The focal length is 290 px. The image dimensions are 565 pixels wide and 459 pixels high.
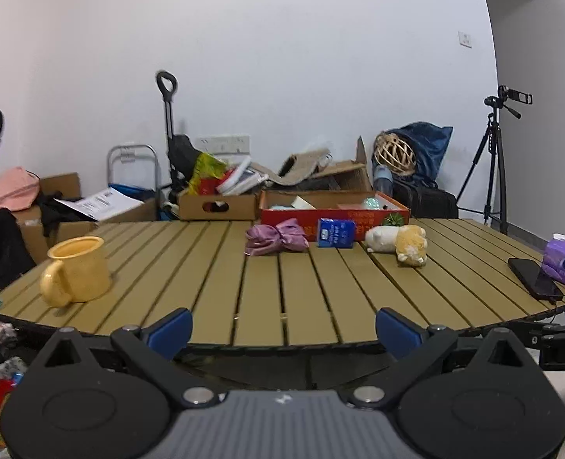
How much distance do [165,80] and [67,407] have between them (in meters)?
1.362

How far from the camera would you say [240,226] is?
2.406 feet

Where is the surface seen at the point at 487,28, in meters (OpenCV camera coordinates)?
(1.221, -1.222, 1.096)

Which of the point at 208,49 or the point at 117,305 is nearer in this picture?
the point at 117,305

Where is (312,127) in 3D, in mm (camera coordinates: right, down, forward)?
(138, -474, 1298)

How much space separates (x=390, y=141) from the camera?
1.179 metres

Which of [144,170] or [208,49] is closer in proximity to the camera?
[208,49]

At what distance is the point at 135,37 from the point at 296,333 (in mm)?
1584

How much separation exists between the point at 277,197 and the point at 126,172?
968mm

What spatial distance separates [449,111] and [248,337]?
1.514 meters

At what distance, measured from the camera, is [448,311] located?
13.31 inches

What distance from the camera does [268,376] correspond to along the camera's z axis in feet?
0.952

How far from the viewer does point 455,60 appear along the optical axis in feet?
3.855

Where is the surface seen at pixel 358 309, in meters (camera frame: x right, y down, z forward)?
(0.099, 0.104, 0.362)

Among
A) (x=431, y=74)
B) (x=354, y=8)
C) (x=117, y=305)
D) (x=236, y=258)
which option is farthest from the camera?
(x=431, y=74)

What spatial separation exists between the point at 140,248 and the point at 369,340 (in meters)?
0.501

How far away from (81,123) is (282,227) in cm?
142.1

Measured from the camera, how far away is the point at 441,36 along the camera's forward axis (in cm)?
114.0

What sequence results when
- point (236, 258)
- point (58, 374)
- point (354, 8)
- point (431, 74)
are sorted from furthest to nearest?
point (431, 74)
point (354, 8)
point (236, 258)
point (58, 374)

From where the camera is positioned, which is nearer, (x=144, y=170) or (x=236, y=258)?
(x=236, y=258)

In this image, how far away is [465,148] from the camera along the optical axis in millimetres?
1311

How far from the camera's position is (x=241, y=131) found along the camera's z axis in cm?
130.1

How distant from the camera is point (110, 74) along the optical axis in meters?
1.175
